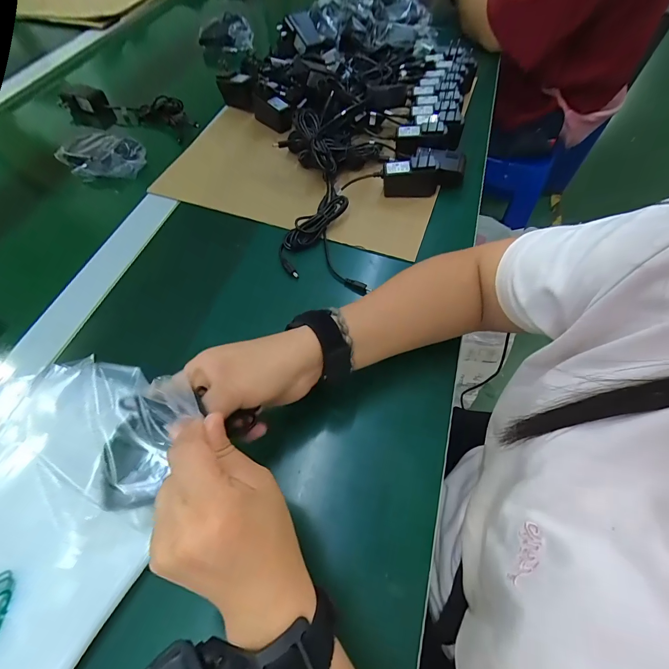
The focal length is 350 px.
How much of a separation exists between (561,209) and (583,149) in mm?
299

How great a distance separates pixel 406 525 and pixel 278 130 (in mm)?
585

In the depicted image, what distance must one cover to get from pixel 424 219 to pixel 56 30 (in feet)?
3.442

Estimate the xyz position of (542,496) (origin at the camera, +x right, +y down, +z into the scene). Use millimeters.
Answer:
(124, 96, 209)

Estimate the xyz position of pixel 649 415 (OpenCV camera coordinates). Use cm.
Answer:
(15.1, 3.9, 16.8)

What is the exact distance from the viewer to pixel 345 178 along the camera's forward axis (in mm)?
507

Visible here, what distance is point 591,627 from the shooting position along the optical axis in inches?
6.23

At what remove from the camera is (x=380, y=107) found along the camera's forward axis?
0.535 meters

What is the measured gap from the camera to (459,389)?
38.35 inches

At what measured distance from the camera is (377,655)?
0.805 ft

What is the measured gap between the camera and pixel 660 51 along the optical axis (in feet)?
4.429

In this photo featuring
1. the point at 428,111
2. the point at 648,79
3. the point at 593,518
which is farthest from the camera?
the point at 648,79

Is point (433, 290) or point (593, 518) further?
point (433, 290)

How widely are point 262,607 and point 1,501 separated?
0.248m

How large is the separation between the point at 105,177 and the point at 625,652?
72.0cm

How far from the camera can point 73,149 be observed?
547 mm

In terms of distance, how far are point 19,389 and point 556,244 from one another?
0.490 metres

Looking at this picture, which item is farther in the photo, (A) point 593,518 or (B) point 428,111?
(B) point 428,111

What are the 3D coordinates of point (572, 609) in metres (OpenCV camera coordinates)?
(0.114, 0.132, 0.168)

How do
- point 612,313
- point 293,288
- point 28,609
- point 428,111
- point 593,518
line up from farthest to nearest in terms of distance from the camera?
point 428,111, point 293,288, point 28,609, point 612,313, point 593,518

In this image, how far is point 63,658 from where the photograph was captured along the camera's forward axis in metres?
0.234

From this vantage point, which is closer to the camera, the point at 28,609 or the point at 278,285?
the point at 28,609

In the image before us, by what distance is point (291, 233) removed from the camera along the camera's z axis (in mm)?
441
